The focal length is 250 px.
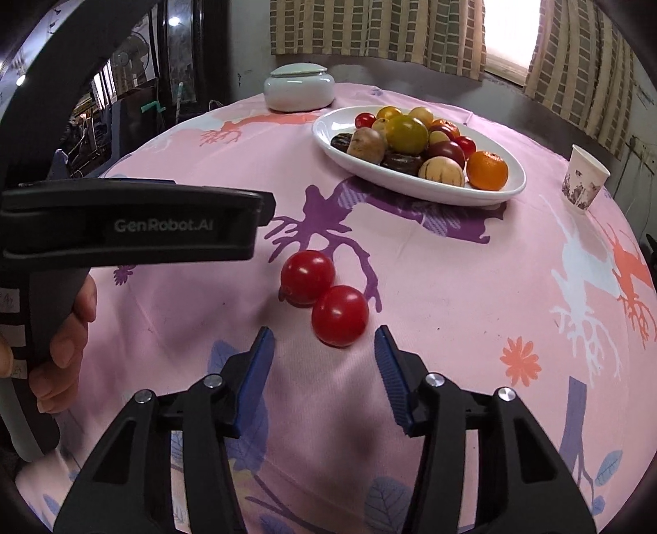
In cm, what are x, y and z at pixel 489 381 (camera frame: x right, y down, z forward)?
(9.1, 6.3, 10.8)

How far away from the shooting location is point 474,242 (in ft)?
0.57

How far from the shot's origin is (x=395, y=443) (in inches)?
3.69

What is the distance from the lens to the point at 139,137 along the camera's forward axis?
120.6cm

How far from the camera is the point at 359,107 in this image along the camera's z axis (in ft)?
1.03

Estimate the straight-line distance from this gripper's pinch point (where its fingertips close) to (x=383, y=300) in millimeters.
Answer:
40

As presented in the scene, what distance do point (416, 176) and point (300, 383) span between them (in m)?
0.19

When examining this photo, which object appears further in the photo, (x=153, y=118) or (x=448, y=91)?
(x=153, y=118)

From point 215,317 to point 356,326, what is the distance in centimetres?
8.3

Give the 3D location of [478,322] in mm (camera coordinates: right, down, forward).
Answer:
(94, 33, 132)

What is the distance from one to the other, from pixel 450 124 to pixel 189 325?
0.36 metres

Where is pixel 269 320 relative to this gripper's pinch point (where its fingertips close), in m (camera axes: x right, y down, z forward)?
(-0.033, -0.007, 0.009)

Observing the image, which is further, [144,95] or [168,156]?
[144,95]

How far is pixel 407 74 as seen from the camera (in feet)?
2.47

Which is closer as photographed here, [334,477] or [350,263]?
[334,477]

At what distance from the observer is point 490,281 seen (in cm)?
15.1

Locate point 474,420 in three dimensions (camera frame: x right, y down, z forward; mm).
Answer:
(49, 50, 61)

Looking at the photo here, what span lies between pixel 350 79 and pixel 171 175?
99.4 centimetres

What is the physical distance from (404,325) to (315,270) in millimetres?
58

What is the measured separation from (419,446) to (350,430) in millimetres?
35

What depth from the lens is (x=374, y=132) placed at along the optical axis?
19.4 centimetres

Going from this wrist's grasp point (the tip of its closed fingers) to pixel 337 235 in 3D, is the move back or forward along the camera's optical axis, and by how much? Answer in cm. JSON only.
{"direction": "forward", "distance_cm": 5.1}

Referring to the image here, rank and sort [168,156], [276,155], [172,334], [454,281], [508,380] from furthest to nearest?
[168,156] → [276,155] → [454,281] → [172,334] → [508,380]

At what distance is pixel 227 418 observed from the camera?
0.06 meters

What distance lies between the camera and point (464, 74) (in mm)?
583

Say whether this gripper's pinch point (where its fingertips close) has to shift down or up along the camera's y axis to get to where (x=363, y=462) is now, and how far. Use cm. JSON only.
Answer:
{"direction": "down", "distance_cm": 5.1}

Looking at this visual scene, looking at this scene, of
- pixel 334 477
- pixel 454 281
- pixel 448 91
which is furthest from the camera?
pixel 448 91
